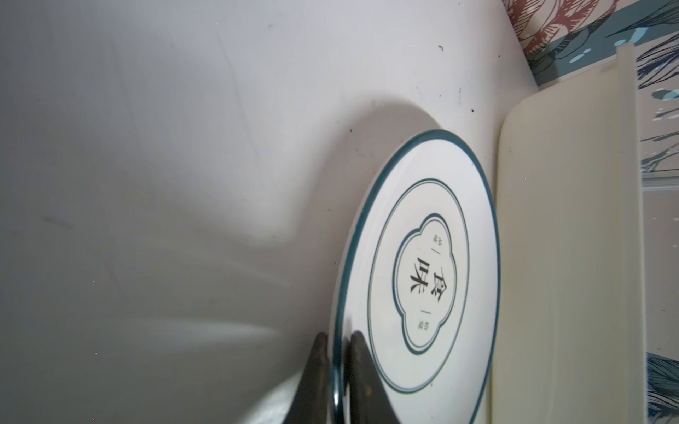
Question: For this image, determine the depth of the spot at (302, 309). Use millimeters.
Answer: Around 95 mm.

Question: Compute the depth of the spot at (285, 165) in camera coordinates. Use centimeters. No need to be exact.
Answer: Around 9 cm.

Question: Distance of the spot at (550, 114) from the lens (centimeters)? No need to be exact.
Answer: Around 21 cm.

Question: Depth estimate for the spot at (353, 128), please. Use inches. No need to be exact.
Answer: Around 4 in.

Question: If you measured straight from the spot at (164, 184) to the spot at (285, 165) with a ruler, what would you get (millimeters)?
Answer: Around 37 mm.

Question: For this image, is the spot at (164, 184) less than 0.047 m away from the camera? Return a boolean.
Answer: False

